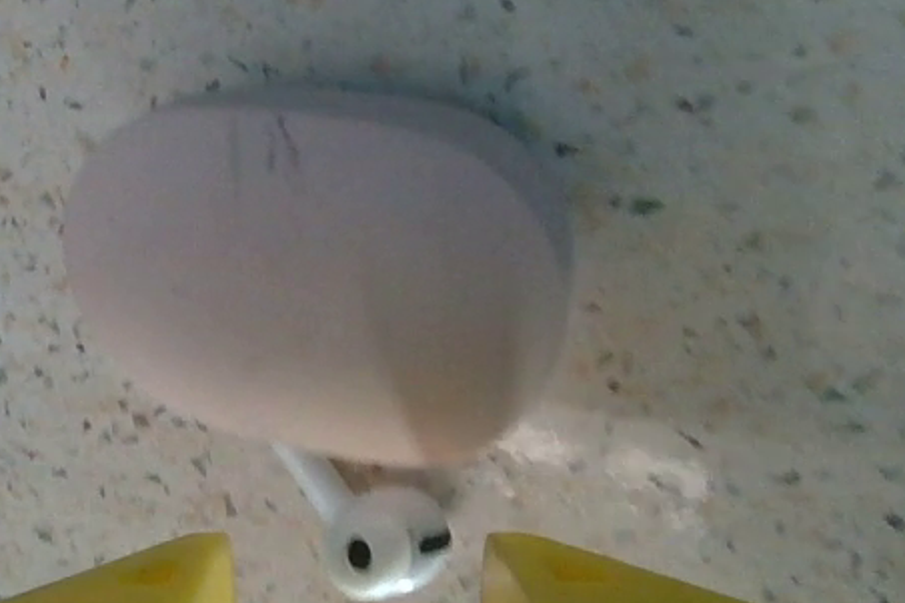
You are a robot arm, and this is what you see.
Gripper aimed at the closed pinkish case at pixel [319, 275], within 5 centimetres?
yes
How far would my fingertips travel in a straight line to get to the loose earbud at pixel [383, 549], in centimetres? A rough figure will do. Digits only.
2
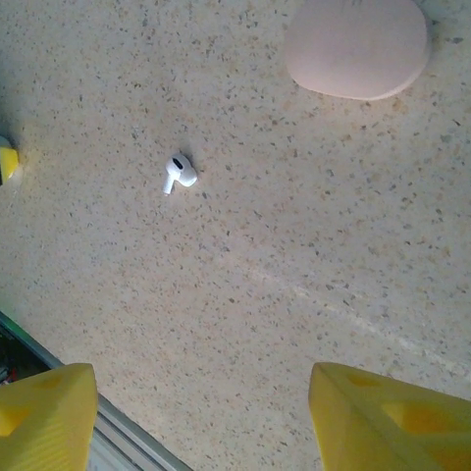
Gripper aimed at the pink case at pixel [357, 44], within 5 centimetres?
no
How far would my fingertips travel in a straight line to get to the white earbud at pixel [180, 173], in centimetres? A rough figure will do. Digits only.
17
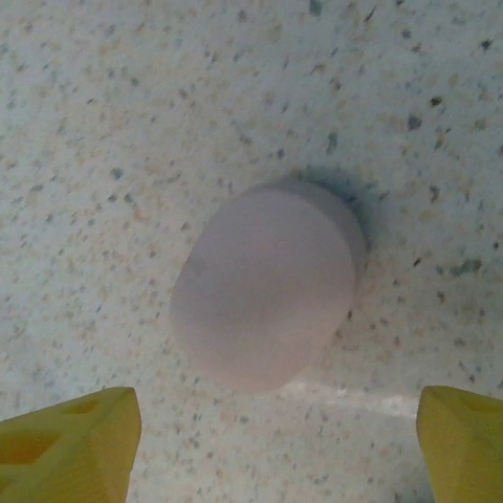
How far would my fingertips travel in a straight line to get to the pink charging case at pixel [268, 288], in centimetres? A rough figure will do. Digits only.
3
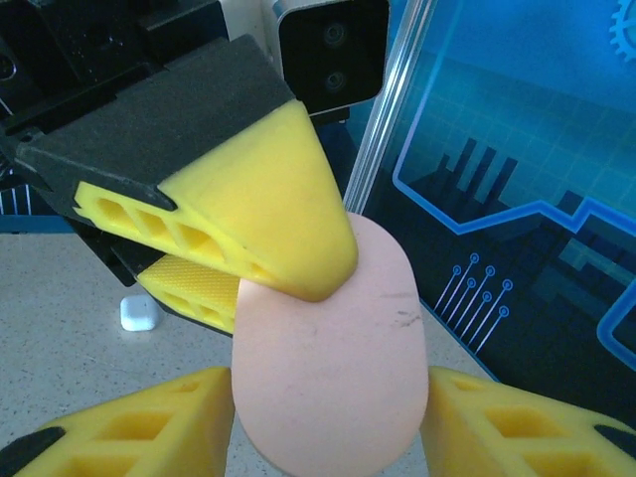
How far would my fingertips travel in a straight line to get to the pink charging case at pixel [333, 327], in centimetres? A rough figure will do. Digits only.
2
